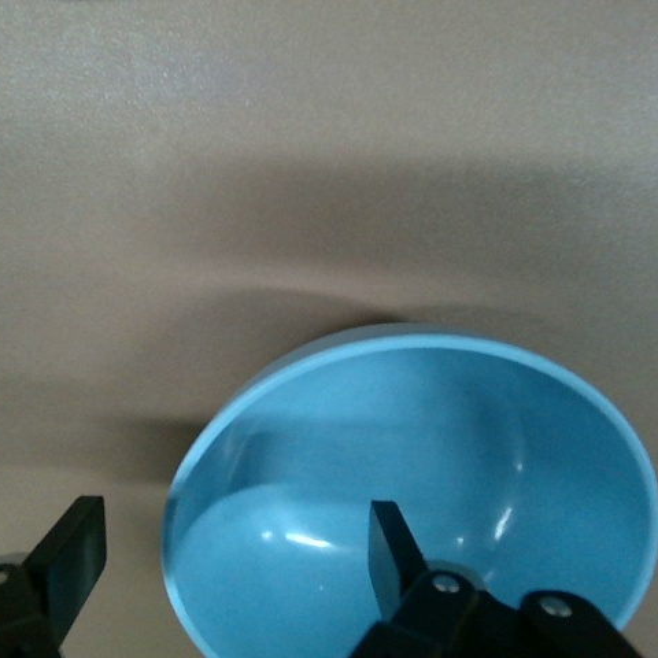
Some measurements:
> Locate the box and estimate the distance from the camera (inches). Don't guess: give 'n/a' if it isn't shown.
n/a
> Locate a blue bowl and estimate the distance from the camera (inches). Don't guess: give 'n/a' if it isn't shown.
x=444, y=439, 7 inches
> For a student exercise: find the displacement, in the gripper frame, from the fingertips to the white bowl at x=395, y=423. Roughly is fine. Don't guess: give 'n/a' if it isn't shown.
n/a
